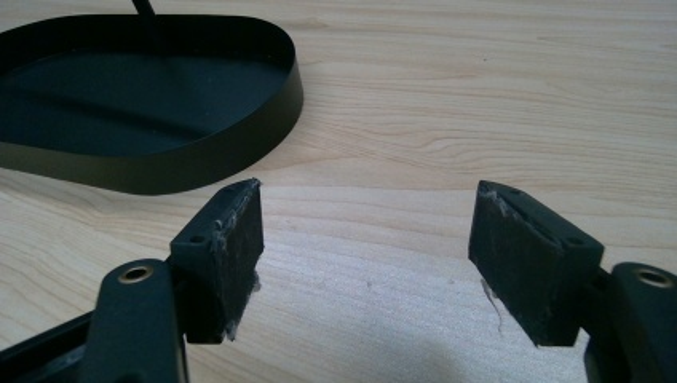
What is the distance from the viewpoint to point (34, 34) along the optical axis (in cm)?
30.5

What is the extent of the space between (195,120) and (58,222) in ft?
0.31

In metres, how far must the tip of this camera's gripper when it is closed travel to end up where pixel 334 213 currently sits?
0.06

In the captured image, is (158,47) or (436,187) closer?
(436,187)

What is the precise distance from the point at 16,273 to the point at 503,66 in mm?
307

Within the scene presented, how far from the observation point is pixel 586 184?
0.17 m

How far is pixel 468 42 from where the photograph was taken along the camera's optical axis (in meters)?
0.27

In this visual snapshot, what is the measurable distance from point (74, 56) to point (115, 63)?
5.3cm

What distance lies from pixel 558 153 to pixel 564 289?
0.14m

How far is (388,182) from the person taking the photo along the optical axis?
179mm

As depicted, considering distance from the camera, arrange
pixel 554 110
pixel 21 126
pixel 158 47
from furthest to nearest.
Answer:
pixel 158 47
pixel 21 126
pixel 554 110

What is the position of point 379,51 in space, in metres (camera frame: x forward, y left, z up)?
(0.270, -0.032, 0.109)

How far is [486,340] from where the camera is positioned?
4.94 inches

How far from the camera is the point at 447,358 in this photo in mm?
123

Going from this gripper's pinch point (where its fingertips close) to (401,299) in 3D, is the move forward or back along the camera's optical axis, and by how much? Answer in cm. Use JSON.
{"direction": "forward", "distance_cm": 2.6}

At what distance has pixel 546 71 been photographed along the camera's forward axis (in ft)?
0.76

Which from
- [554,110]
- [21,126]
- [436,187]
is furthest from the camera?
[21,126]

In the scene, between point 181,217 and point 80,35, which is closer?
point 181,217

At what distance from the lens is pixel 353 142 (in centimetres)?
20.2

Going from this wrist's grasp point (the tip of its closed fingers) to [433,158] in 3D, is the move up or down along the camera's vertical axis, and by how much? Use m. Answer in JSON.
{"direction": "up", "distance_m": 0.024}

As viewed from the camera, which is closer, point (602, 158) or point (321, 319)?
point (321, 319)

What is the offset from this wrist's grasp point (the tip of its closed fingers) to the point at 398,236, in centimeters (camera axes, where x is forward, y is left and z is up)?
(4.5, -1.9, -1.4)

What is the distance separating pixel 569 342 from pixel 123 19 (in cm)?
36.3

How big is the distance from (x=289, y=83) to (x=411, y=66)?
0.10 meters

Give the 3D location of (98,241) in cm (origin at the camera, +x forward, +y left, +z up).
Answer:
(17.3, 12.0, -2.5)

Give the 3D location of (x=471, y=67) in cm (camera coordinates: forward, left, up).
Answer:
(24.3, -9.4, 8.7)

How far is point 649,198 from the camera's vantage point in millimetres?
159
